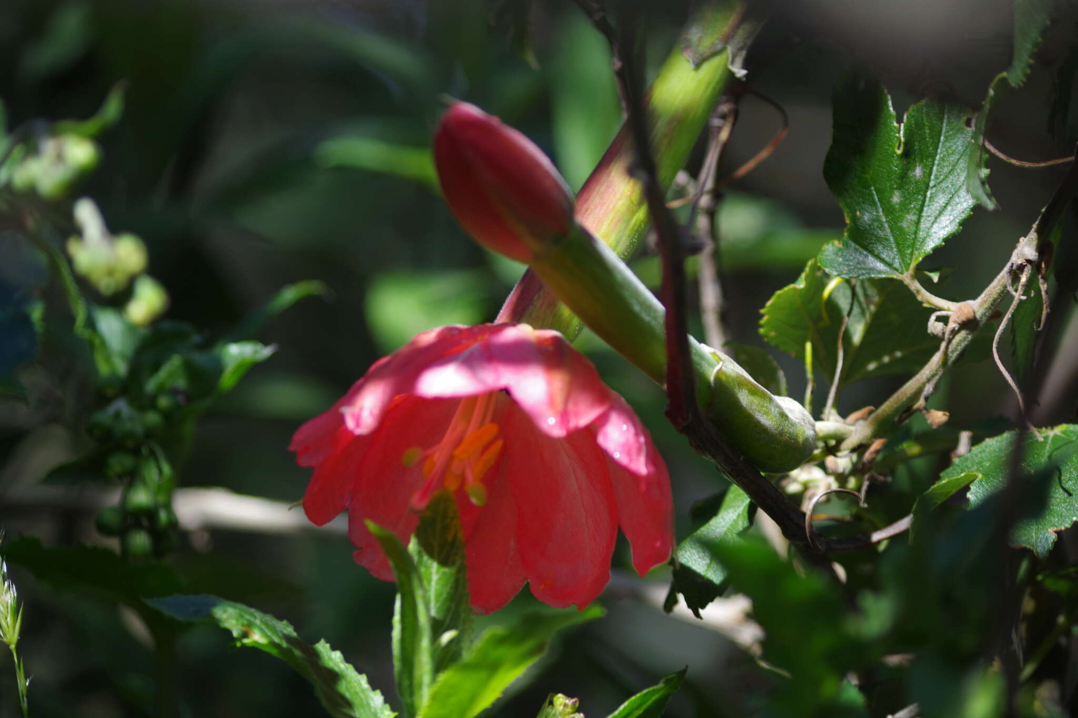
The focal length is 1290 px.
depth of the elongated green floral tube located at [646, 349]	9 in
camera range to the pink flower petal located at [560, 513]	10 in
camera range to the green leaf with toothed edge located at [895, 181]	10 in
camera depth of the spot at pixel [711, 58]	10 in
nearer of the spot at pixel [972, 32] and the spot at pixel [642, 455]	the spot at pixel [642, 455]
